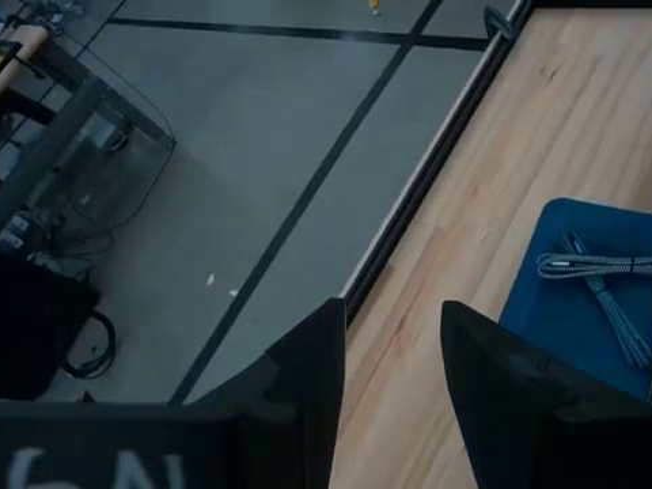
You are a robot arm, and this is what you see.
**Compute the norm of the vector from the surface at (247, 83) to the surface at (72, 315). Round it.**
166 cm or so.

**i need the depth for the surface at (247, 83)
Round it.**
Estimated at 277 cm.

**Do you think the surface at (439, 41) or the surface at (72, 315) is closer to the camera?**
The surface at (439, 41) is nearer the lens.

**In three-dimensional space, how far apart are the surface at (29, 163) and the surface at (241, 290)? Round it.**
The distance is about 145 cm.

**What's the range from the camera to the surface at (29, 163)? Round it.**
The surface at (29, 163) sits about 248 cm away.

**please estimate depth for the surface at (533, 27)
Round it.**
The camera is 68 cm from the surface at (533, 27).

